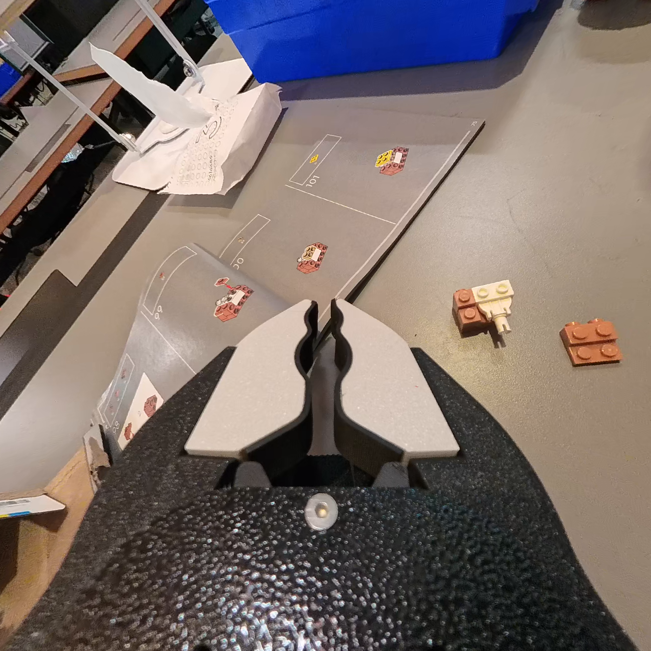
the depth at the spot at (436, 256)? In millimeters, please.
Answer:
162 mm.
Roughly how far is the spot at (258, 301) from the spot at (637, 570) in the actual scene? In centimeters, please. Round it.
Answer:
18 cm.
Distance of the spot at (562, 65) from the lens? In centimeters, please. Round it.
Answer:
18 cm.
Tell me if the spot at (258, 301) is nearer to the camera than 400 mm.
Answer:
Yes.
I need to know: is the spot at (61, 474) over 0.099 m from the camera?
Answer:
Yes.
